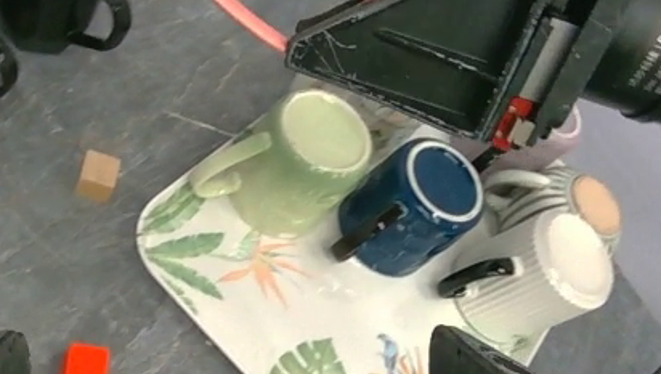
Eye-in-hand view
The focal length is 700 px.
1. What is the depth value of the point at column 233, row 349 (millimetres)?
It's roughly 483 mm from the lens.
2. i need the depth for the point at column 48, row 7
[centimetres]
47.2 cm from the camera.
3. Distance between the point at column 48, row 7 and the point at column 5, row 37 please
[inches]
Looks like 2.6 in.
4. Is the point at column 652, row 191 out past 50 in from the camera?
no
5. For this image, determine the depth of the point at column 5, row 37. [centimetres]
About 51.2 cm.
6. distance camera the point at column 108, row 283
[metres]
I'd say 0.463 m.
